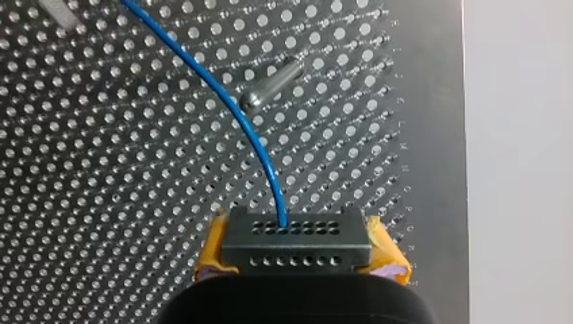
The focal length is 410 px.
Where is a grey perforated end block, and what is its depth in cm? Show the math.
Position in the image: (320, 246)
Edge pixels: (223, 240), (368, 240)
Apparent span = 368 - 223 = 145 px
True span ≈ 4.0 cm
Depth = focal length × true span / apparent span = 410 × 4.0 / 145 = 11.3 cm
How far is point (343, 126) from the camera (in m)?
0.351
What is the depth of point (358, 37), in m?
0.324
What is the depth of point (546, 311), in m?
0.389
